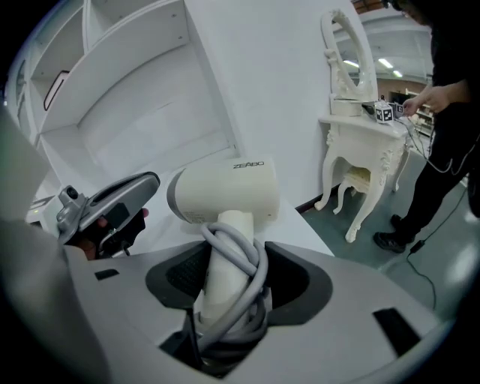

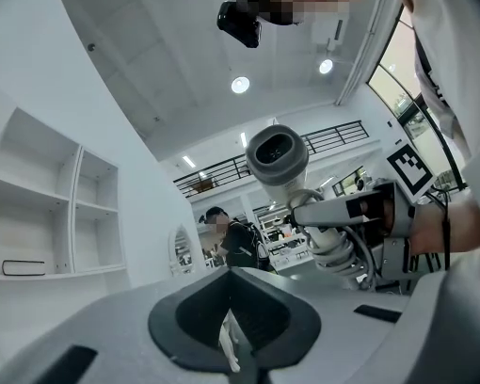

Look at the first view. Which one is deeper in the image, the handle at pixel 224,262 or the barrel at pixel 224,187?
the barrel

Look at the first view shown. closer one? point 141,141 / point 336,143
point 141,141

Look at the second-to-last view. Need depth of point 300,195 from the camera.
34.0 inches

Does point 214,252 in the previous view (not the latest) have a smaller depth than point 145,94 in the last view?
yep

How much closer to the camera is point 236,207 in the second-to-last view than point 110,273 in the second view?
18.3 inches

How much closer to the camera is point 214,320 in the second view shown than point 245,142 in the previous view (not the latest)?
18.1 inches

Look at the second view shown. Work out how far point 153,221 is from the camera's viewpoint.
49.7 inches

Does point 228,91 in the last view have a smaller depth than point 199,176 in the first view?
nope

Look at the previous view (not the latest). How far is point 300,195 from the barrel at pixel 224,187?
36.4 inches

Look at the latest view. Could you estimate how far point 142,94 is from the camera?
122.1 inches

